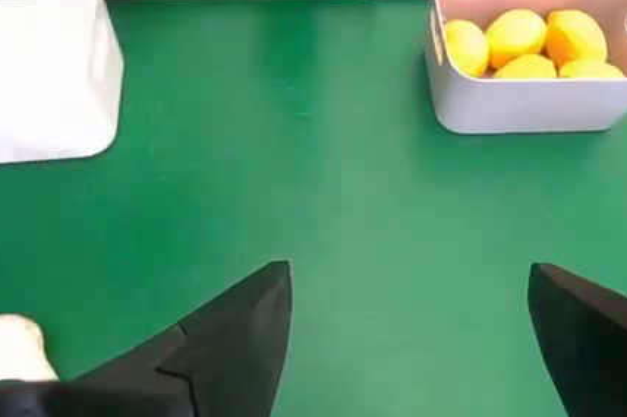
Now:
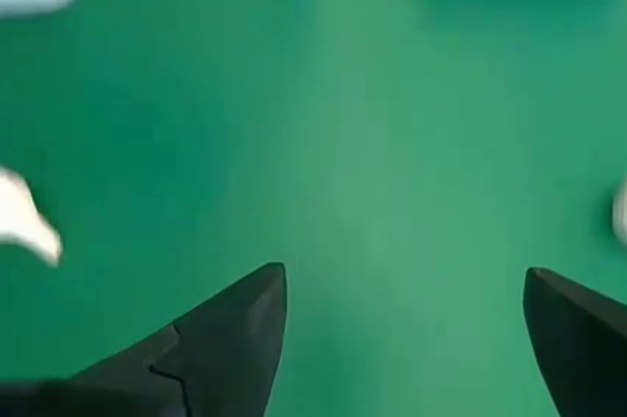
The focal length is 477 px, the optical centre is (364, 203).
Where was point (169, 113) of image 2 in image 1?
[182, 260]
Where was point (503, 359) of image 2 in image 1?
out of view
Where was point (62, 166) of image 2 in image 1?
[75, 309]
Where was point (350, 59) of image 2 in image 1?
[354, 212]
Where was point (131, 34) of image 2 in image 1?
[155, 185]
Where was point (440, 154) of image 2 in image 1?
[436, 305]
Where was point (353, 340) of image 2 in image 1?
out of view
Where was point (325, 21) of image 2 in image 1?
[332, 177]
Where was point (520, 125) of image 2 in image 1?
[512, 277]
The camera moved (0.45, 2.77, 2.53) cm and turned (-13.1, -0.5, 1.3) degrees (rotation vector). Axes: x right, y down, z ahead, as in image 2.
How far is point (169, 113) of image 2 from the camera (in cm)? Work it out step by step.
Match in image 1: (182, 260)
Lens distortion: small
With the camera's turn undone = (182, 260) rotated by (13.1, 0.5, -1.3) degrees = (187, 155)
Disparity in y = 155 - 113 = 42 px
Pixels from centre = 155 - 203 = -48 px
Depth = (focal length × move down - pixels from centre × move ahead) / disparity = (477 × 2.77 - (-48) × 2.53) / 42 = (1321.29 - (-121.44)) / 42 = 1442.73 / 42 = 34.4 cm
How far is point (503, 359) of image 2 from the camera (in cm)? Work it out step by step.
Match in image 1: out of view, so can't triangulate
Depth by eye ≈ 31.2 cm
